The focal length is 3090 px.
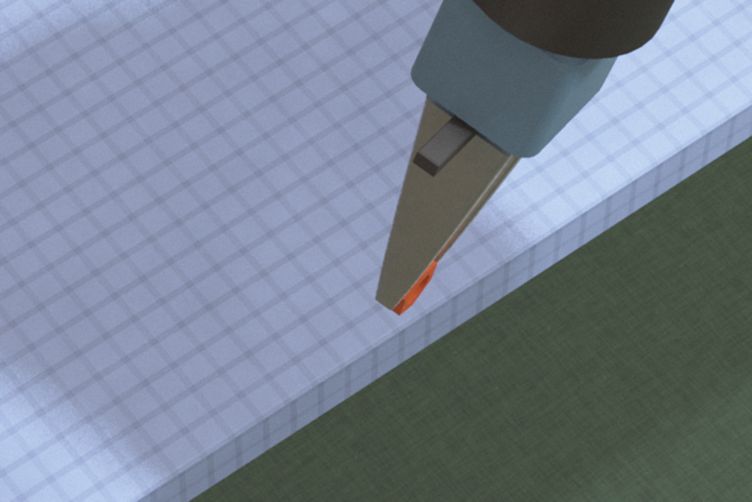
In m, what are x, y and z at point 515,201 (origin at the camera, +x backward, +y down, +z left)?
(-1.257, -0.020, -0.056)

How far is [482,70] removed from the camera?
94.6 centimetres

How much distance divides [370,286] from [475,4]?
0.315m

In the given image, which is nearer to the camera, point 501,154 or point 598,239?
point 501,154

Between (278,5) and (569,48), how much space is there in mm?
403

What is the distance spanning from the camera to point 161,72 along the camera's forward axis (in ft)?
4.230

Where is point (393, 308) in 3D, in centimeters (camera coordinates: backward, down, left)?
(-105.4, 2.0, -0.6)

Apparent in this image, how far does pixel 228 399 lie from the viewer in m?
1.205

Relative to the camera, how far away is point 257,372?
121.2cm

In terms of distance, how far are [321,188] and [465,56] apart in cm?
31.8

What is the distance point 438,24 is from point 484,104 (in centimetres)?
2.9

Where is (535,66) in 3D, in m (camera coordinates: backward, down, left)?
(-0.934, -0.056, -0.048)

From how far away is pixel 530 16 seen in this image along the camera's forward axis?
0.915m

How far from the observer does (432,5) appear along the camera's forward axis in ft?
4.298

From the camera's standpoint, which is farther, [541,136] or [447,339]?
[447,339]

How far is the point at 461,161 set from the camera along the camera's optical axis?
982mm

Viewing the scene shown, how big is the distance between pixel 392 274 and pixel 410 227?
25 mm

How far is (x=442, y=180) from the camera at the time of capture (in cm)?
99.2

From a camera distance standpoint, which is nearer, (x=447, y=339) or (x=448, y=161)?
(x=448, y=161)

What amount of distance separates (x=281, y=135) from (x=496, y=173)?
0.306 m

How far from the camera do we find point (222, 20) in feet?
4.280
